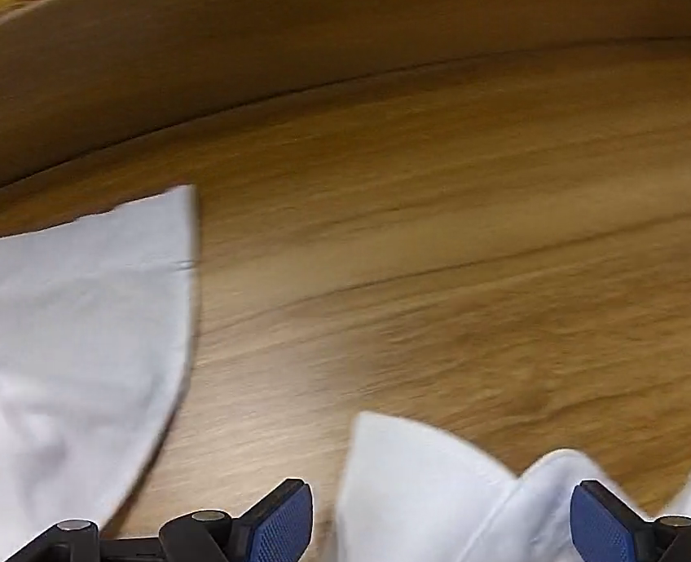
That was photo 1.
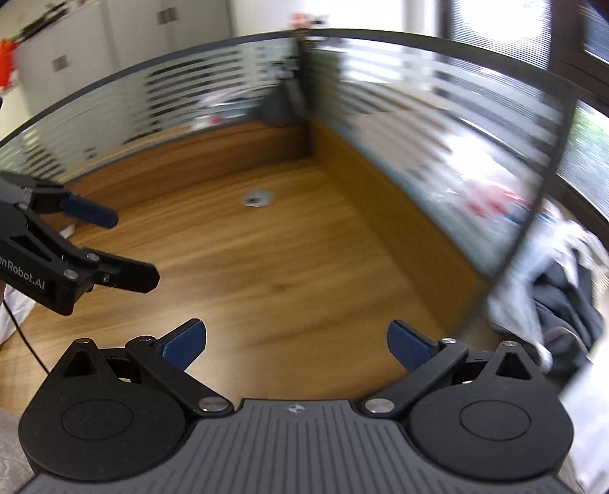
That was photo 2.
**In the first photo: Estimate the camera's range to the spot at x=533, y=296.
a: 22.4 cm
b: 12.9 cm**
a

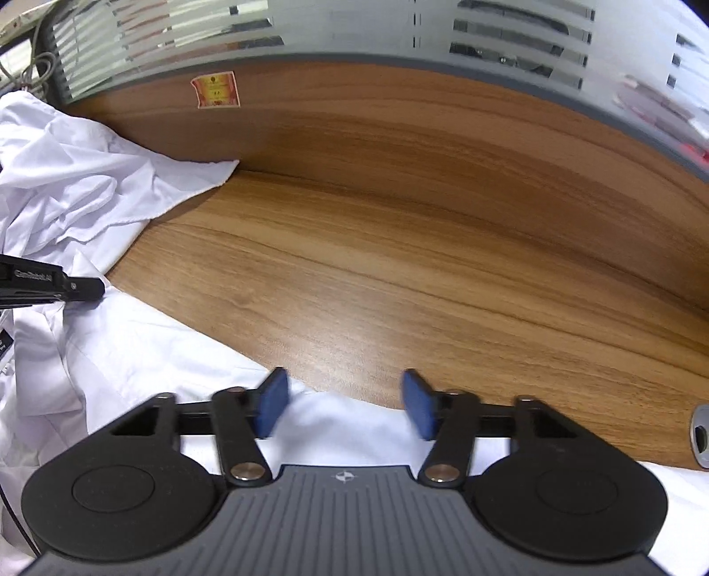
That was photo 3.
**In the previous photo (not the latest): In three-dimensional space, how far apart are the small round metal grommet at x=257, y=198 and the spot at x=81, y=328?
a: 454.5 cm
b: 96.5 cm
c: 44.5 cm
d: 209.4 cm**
c

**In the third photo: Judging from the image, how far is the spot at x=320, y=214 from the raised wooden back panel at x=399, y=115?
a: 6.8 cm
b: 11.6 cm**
b

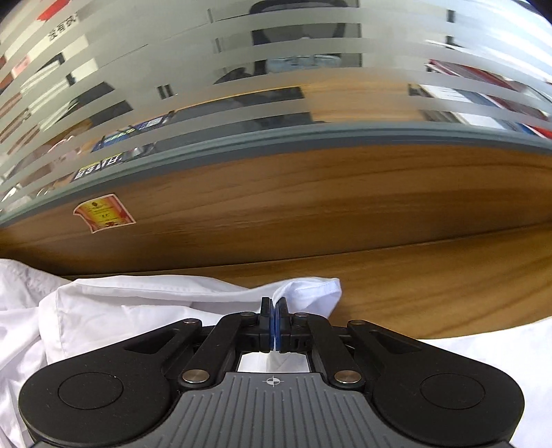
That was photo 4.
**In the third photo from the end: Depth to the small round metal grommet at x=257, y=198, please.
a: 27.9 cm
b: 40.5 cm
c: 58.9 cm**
c

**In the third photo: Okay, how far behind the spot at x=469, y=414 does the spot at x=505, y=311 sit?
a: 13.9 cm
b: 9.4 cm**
a

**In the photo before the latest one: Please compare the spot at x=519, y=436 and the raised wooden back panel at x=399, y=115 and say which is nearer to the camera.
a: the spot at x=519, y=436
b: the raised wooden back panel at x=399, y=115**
a

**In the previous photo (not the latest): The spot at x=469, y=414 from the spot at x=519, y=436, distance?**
1.7 cm.

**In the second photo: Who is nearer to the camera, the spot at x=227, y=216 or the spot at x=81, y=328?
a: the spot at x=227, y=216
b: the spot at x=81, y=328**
b

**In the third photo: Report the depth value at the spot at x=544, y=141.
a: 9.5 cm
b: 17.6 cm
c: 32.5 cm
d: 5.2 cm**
b

